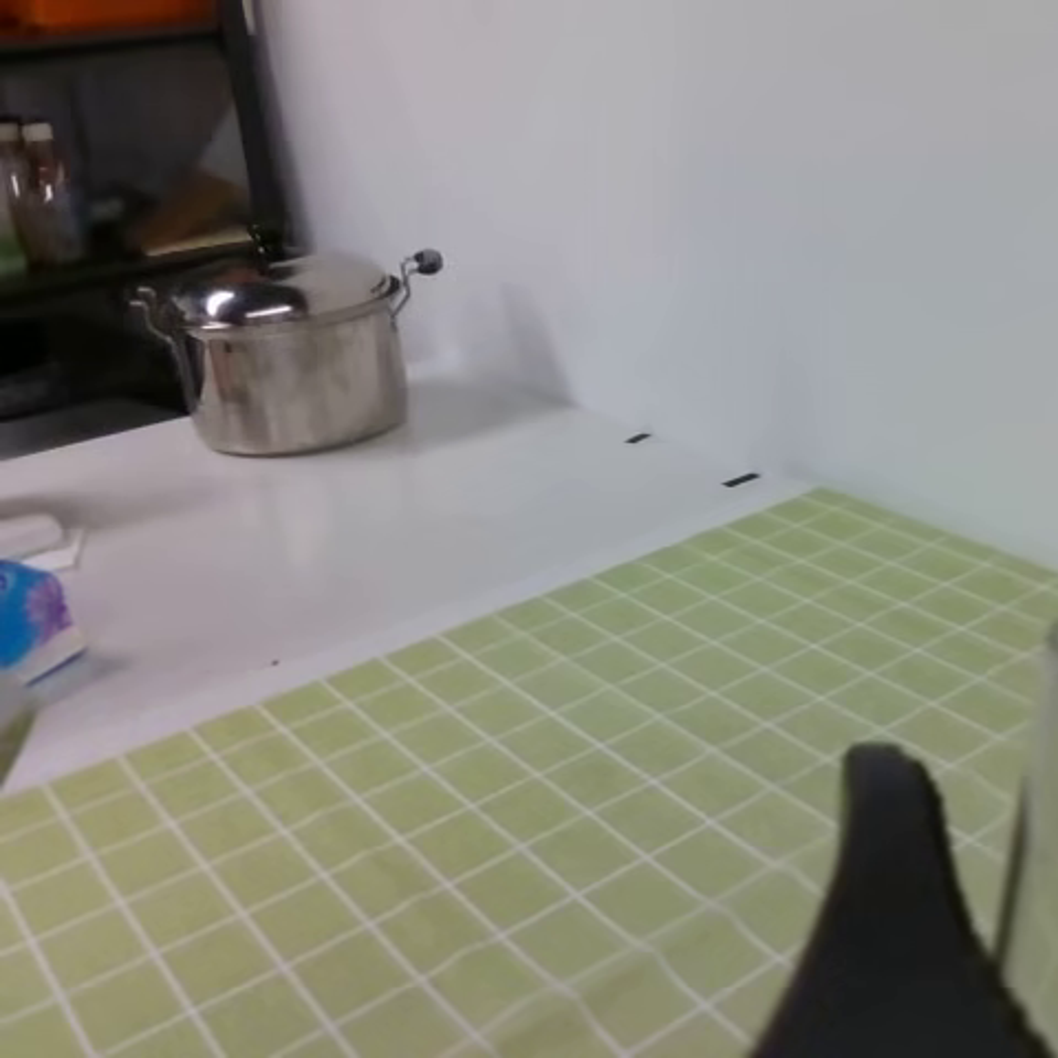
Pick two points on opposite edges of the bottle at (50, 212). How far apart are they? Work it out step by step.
Physical size ≈ 15.7 cm
Edge pixels: (35, 125), (59, 264)
Apparent size = sqrt((59 - 35)^2 + (264 - 125)^2) = 141 px
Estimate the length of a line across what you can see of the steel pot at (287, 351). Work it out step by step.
Physical size ≈ 15.9 cm
Edge pixels: (285, 263), (309, 451)
Apparent size = sqrt((309 - 285)^2 + (451 - 263)^2) = 190 px
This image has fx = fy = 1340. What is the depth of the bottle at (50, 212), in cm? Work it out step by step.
Distance = focal length * physical size / apparent size = 1340 * 15.7 / 141 = 149.2 cm
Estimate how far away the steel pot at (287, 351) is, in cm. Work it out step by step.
Distance = focal length * physical size / apparent size = 1340 * 15.9 / 190 = 112.1 cm
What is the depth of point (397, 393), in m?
1.187
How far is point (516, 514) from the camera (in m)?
0.994
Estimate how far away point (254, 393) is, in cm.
111.1
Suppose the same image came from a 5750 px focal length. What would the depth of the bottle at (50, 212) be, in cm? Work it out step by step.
Distance = focal length * physical size / apparent size = 5750 * 15.7 / 141 = 640.2 cm
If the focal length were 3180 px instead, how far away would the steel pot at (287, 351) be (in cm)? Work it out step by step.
Distance = focal length * physical size / apparent size = 3180 * 15.9 / 190 = 266.1 cm
